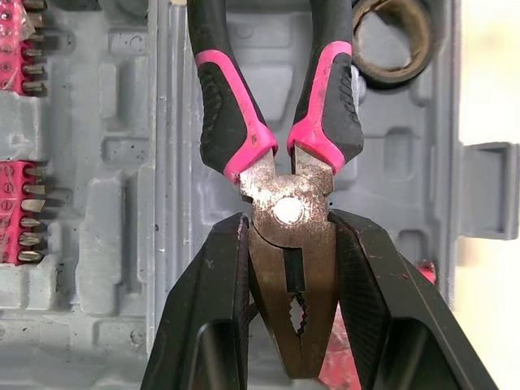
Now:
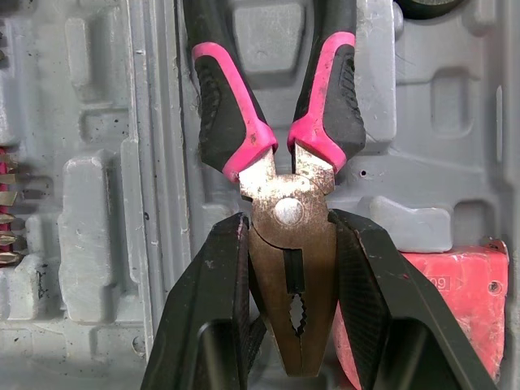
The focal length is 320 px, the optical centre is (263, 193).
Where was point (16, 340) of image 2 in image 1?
[24, 329]
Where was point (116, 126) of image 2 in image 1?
[132, 151]
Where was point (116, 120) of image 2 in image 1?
[132, 146]
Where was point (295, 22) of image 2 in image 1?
[285, 83]
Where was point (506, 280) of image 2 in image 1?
hidden
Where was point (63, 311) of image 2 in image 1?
[71, 305]
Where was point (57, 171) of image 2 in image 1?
[78, 185]
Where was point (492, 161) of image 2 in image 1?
[427, 201]
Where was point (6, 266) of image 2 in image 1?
[30, 262]
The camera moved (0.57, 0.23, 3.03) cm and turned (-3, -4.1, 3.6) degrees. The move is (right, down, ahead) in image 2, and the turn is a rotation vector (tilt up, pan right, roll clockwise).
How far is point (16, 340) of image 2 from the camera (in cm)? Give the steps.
In image 1: (24, 329)
Lens distortion: too large to triangulate
Depth ≈ 13.5 cm
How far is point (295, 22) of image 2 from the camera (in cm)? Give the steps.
In image 1: (285, 83)
Lens distortion: small
With the camera's turn undone = (285, 83) rotated by (3, 4.1, -3.6) degrees = (301, 61)
Disparity in y = 61 - 22 = 39 px
Pixels from centre = 61 - 193 = -132 px
Depth = (focal length × move down - pixels from centre × move ahead) / disparity = (320 × 0.23 - (-132) × 3.03) / 39 = (73.6 - (-399.96)) / 39 = 473.56 / 39 = 12.1 cm
